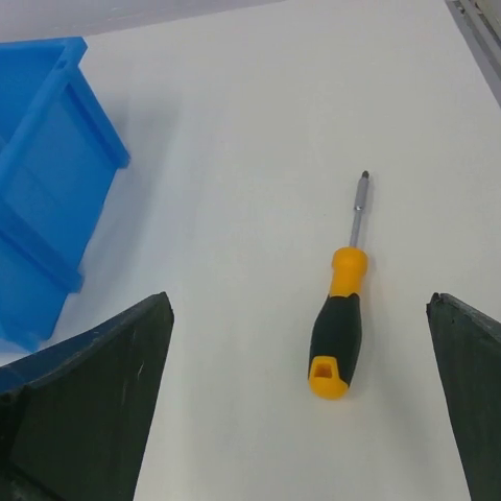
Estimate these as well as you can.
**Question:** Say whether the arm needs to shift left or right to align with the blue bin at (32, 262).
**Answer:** left

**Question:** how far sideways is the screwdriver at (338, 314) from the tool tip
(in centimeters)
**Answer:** right 2.3 centimeters

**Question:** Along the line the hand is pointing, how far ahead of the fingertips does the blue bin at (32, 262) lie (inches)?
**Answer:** approximately 4.4 inches

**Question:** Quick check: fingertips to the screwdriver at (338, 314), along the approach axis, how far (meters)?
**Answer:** approximately 0.070 meters

